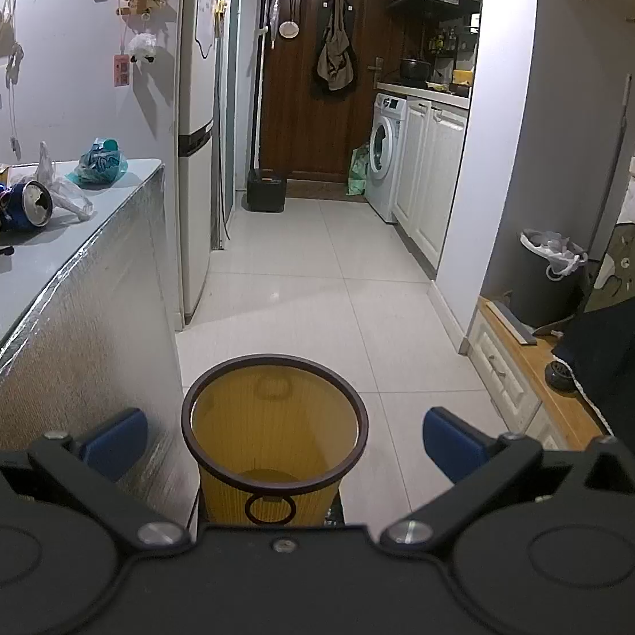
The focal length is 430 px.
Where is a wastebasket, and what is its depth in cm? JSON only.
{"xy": [273, 441], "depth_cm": 73.4}
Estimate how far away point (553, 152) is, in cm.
114.6
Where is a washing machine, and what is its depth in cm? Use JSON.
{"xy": [386, 154], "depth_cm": 264.7}
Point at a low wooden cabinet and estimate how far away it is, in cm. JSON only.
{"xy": [525, 366], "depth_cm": 112.7}
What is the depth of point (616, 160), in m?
1.024
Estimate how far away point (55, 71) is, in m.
1.069
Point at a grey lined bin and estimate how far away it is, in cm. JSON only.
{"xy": [545, 275], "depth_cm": 117.7}
